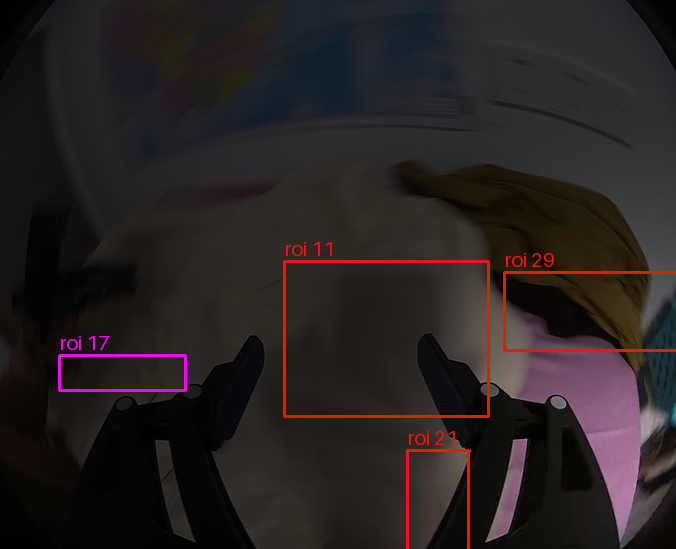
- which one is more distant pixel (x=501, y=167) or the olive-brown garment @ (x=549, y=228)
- Pixel (x=501, y=167)
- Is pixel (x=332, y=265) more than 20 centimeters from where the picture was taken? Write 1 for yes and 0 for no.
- 1
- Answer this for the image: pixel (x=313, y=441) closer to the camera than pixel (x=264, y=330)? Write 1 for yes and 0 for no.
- 1
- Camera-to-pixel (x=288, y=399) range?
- 19 centimeters
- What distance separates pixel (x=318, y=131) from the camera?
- 40 centimeters
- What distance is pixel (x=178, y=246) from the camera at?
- 33 centimeters
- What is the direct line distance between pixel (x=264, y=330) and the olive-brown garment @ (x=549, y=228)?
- 32 centimeters
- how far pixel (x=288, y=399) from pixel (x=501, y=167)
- 36 centimeters
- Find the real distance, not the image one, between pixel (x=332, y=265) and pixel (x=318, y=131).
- 27 centimeters
